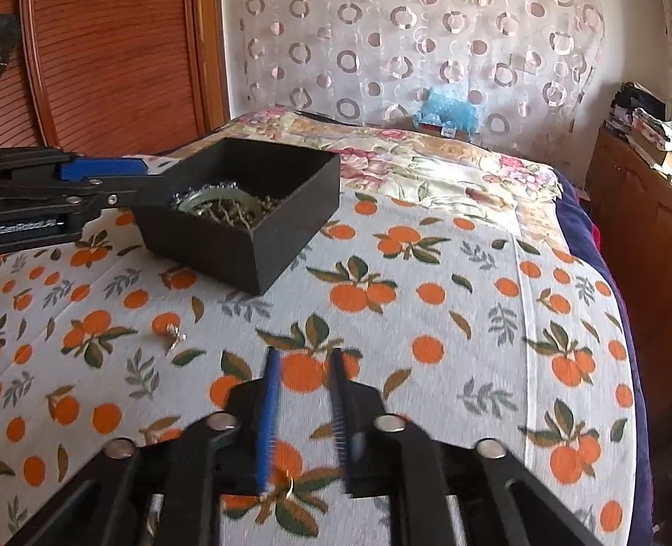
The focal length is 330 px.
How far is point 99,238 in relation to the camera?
268 mm

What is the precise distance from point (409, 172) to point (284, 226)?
0.915 meters

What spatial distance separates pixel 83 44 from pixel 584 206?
241.8 centimetres

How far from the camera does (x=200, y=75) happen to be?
1.128 meters

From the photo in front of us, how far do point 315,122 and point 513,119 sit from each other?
46.75 inches

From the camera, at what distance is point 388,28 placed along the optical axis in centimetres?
152.8

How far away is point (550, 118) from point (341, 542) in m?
2.124

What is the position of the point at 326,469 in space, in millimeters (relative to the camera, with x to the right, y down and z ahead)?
(-3, 93, 139)

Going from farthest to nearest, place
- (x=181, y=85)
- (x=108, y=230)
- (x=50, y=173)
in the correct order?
(x=181, y=85), (x=108, y=230), (x=50, y=173)

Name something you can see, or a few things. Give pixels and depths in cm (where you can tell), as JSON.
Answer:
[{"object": "gold ring", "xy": [290, 488]}, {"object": "box", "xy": [253, 248], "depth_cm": 18.8}]

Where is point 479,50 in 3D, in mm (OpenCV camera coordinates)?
(851, -1253, 1452)

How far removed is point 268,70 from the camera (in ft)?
6.227

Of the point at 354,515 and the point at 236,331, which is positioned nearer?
the point at 354,515

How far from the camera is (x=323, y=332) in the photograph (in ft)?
0.658

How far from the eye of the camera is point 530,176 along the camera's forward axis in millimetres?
1083

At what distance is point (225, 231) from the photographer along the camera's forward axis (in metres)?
0.188

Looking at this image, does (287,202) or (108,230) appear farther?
(108,230)

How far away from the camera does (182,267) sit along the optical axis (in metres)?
0.240
